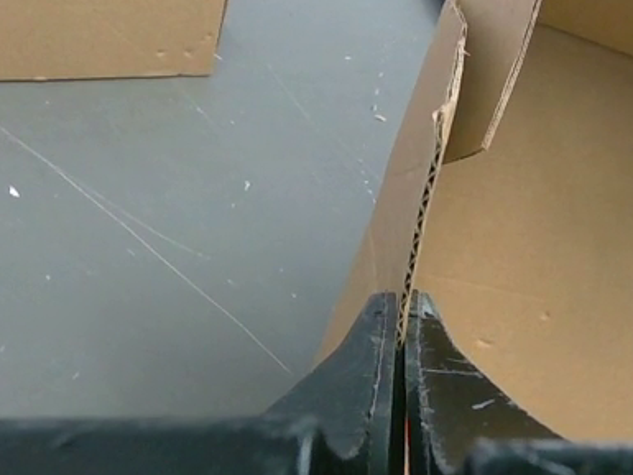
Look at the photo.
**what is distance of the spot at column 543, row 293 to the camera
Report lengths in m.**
0.245

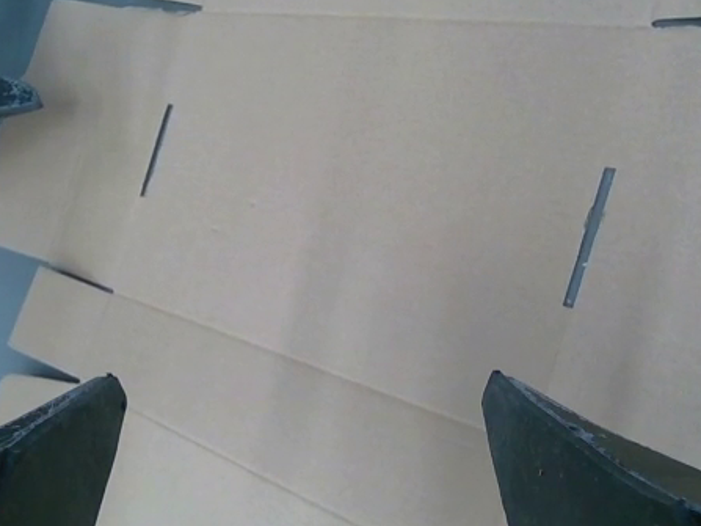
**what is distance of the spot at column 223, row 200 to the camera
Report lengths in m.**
0.347

